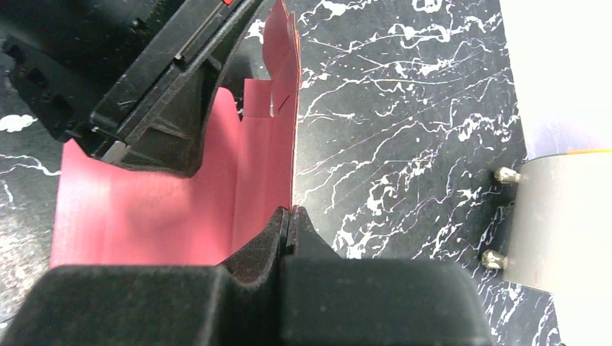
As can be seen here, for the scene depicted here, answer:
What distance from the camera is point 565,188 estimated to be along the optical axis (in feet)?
1.216

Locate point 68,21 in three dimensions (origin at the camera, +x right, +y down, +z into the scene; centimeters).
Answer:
(-7.2, -4.7, 9.3)

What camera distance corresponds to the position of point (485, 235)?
1.492 ft

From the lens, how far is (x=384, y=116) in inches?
12.93

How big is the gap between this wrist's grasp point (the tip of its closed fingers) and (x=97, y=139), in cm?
8.3

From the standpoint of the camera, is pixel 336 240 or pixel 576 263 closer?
pixel 336 240

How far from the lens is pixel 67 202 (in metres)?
0.174

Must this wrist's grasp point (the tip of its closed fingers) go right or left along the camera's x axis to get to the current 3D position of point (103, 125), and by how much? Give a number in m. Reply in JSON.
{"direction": "left", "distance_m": 0.060}

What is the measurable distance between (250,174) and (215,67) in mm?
93

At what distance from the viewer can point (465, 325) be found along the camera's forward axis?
29 mm

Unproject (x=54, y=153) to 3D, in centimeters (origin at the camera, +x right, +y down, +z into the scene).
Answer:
(-14.0, -1.3, 17.2)

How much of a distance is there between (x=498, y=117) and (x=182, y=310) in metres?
0.554

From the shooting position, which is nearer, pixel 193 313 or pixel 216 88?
pixel 193 313

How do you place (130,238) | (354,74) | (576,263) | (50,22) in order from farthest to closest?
1. (576,263)
2. (354,74)
3. (130,238)
4. (50,22)

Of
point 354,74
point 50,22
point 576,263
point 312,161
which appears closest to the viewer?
point 50,22

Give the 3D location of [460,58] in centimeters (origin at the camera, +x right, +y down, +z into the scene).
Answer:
(20.5, -15.8, 41.5)

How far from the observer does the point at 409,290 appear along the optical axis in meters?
0.032

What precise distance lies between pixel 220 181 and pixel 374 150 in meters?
0.165

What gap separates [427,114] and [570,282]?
24.2cm

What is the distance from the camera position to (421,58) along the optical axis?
366mm

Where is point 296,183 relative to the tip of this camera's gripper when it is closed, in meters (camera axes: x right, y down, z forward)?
(-0.001, -0.012, 0.116)

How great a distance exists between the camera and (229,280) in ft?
0.130

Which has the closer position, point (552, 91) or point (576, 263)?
point (576, 263)

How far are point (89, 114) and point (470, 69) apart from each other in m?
0.464

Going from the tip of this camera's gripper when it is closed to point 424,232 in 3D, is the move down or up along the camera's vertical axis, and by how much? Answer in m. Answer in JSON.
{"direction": "down", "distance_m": 0.049}

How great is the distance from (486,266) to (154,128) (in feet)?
1.520

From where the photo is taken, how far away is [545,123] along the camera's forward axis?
1.721 feet
